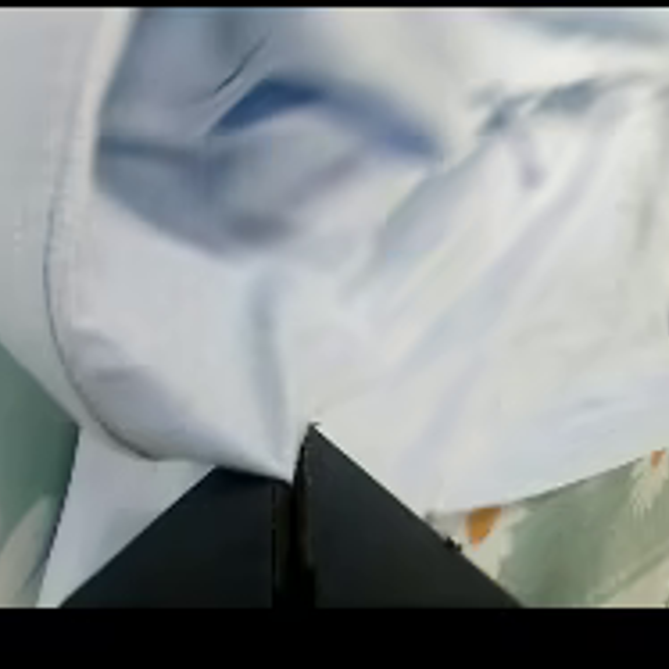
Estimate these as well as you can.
depth to the spot at (73,502): 25 cm
the spot at (574,499) depth from viewpoint: 60 cm
sensor-to-spot at (520,520) distance: 53 cm
point-to-point distance the spot at (592,577)–the spot at (520,520): 20 cm
farther item, the spot at (159,101) vs the spot at (627,470): the spot at (627,470)
the spot at (599,567) depth: 69 cm
